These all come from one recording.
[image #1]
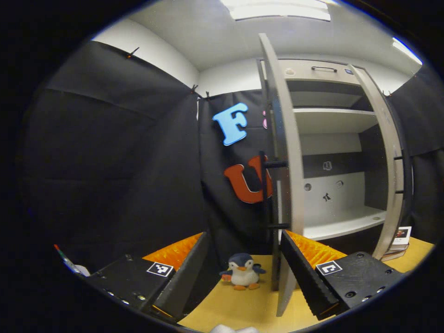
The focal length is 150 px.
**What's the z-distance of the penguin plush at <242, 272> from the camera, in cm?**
47.0 centimeters

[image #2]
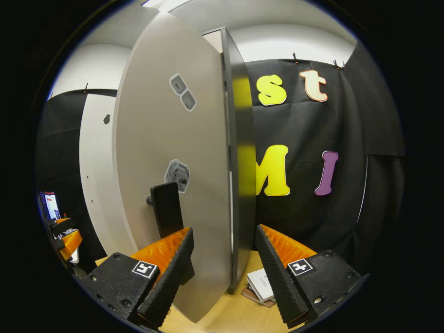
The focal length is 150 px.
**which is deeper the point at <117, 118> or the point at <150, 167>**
the point at <150, 167>

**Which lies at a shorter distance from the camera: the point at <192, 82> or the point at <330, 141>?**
the point at <192, 82>

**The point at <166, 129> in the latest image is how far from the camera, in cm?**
16.6 centimeters

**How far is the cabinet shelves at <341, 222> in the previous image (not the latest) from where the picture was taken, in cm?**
38.3 centimeters

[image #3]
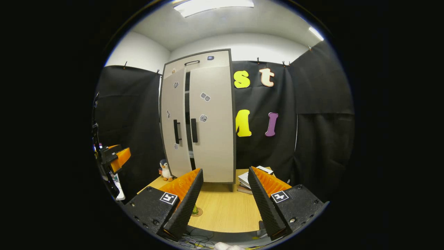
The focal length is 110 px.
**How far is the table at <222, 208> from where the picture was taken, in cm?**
49.7 centimeters

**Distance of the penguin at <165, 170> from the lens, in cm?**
78.4 centimeters

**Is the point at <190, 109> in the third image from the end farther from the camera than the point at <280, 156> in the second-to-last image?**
yes

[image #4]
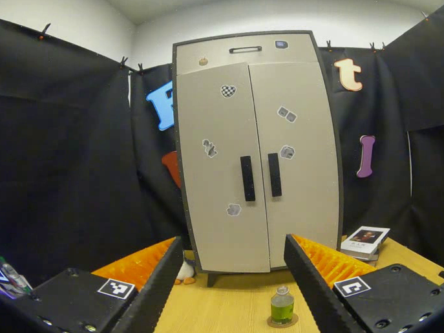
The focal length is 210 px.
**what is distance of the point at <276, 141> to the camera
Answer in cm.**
57.0 centimeters

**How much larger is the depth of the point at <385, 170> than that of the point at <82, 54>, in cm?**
21.1 centimeters

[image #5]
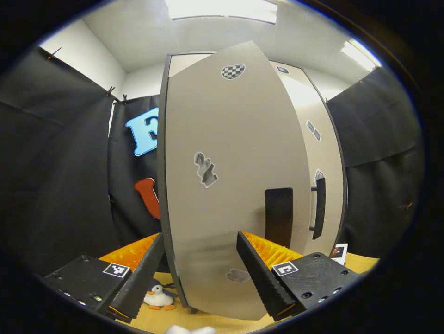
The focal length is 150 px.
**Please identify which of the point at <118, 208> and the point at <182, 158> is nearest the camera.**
the point at <182, 158>

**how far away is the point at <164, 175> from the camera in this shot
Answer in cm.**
27.3 centimeters

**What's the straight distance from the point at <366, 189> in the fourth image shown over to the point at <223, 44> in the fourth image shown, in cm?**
112.3 centimeters

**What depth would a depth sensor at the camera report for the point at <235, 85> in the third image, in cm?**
101.7 centimeters

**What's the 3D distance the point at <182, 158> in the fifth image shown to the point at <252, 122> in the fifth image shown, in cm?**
14.2 centimeters

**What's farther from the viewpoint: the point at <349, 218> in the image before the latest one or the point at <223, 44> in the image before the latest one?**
the point at <349, 218> in the image before the latest one

